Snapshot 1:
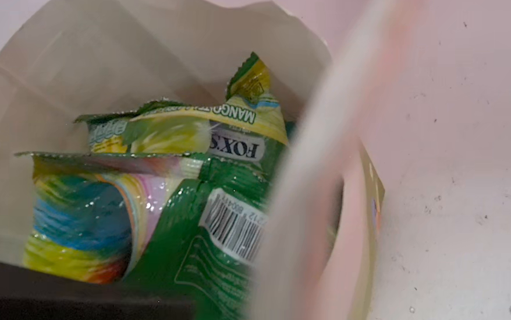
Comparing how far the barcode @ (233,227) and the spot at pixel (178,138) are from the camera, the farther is the spot at pixel (178,138).
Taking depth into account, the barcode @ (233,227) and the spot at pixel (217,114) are 6 cm apart.
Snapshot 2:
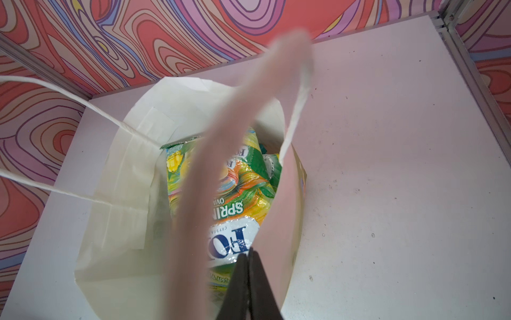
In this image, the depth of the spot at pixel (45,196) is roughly 62 cm.
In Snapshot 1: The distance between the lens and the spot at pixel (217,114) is 19 cm.
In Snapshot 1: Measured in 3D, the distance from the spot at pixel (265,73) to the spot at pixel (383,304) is 24 cm.
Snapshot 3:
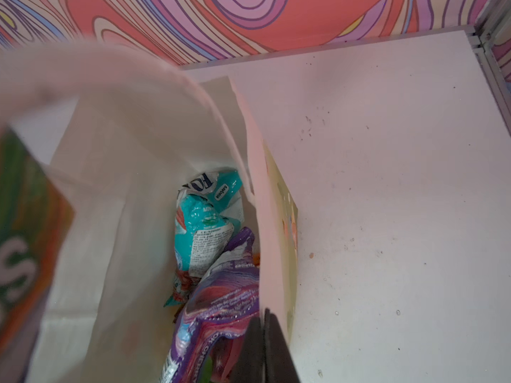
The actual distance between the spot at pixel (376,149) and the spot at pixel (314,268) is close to 21 cm.
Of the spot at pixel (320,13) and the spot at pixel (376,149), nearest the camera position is the spot at pixel (376,149).
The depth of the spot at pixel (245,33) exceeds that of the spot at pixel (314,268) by 15 cm.
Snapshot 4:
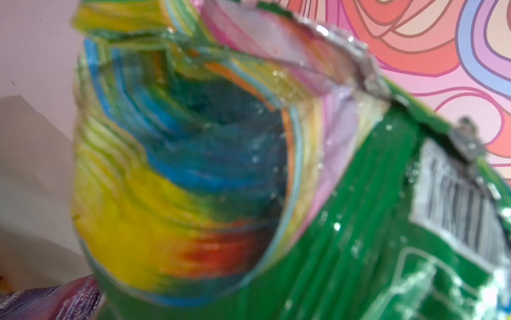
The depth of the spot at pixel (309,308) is 6 cm.
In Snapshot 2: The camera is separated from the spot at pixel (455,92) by 34 cm.
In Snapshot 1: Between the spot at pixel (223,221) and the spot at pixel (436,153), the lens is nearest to the spot at pixel (223,221).
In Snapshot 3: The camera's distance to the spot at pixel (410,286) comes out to 31 cm.
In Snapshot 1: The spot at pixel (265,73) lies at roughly 20 cm from the camera.
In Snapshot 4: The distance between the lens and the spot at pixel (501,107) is 41 cm.
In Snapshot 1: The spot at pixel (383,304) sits 34 cm from the camera.
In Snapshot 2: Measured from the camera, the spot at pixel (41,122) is 62 cm away.
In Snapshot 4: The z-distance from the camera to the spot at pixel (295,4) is 49 cm.
